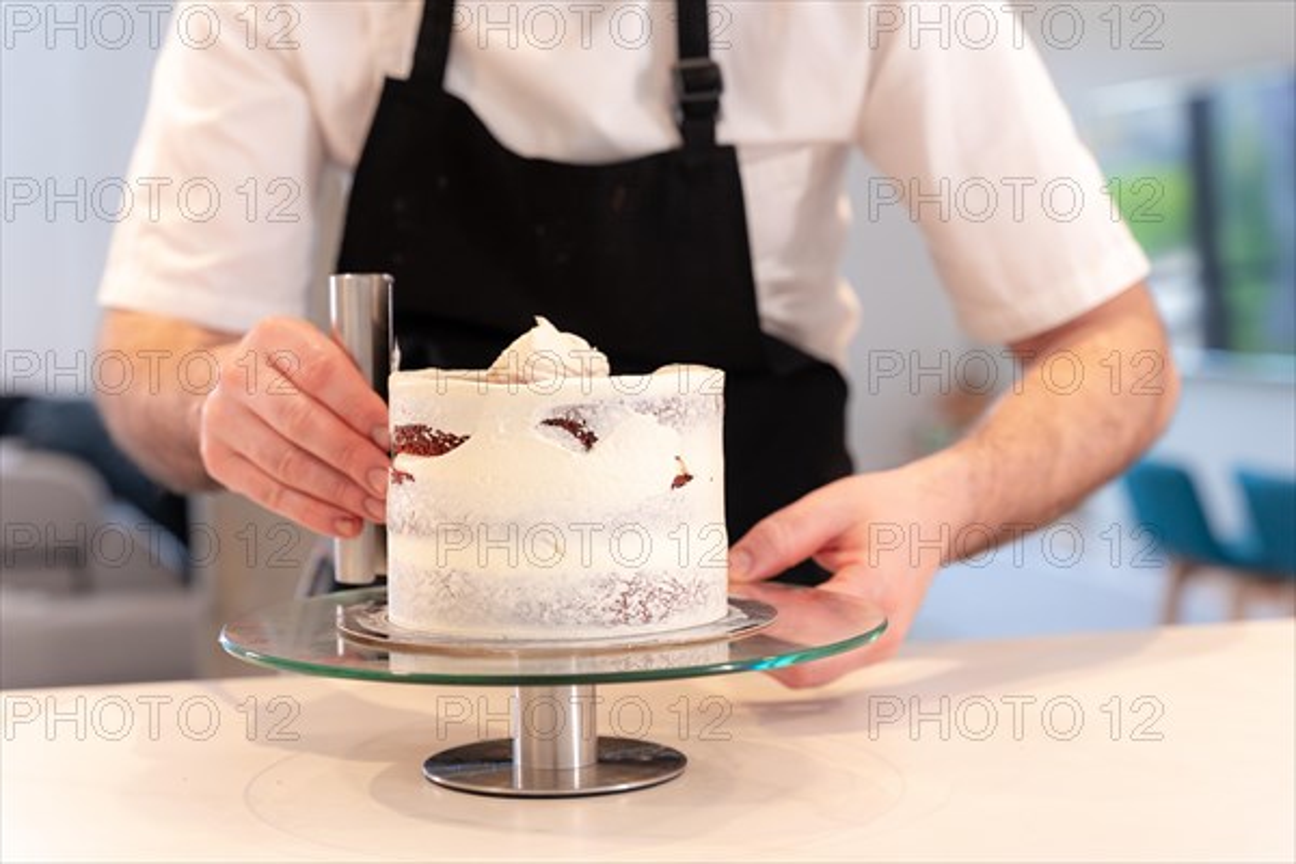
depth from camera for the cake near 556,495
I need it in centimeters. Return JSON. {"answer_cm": 120.3}
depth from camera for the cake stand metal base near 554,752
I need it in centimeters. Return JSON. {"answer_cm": 127.3}
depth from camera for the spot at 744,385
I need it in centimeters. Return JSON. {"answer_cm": 181.9}
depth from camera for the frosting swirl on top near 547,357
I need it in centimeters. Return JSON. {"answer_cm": 123.3}
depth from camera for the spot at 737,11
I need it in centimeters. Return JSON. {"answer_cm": 178.3}
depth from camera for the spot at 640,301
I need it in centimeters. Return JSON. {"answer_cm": 177.7}
